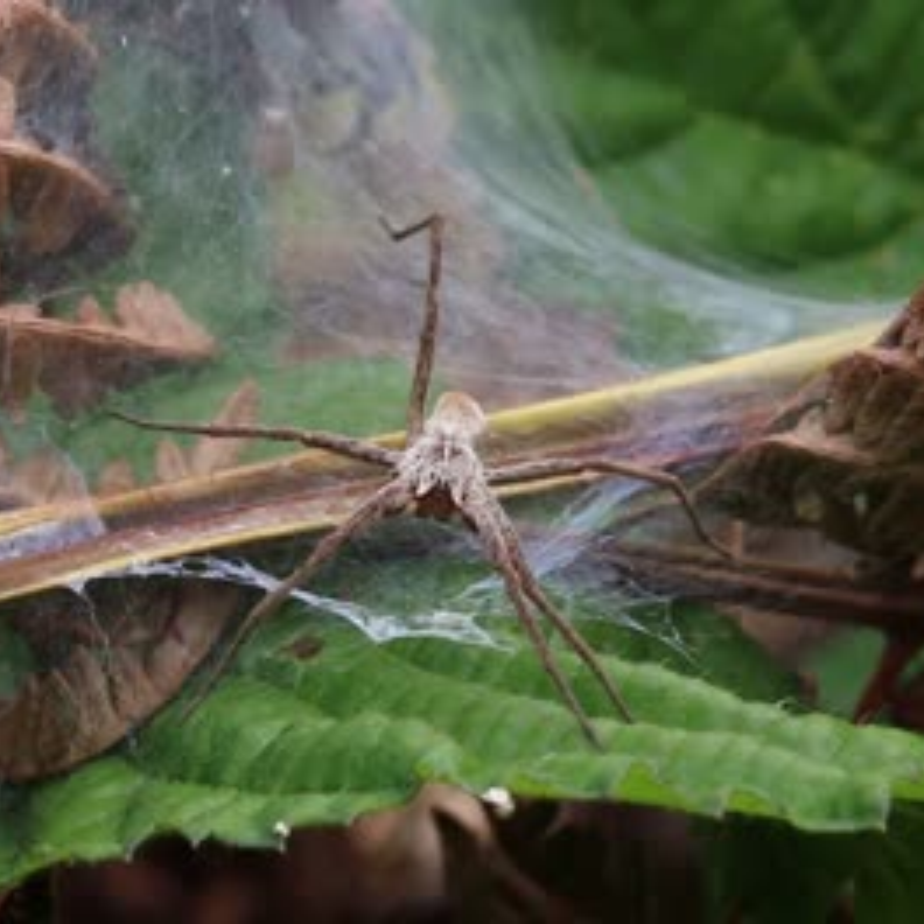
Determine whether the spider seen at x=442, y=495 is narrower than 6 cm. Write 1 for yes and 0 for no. 1
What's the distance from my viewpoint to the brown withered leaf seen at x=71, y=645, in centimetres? approximately 20.2 cm
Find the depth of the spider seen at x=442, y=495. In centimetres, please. approximately 21.0 cm
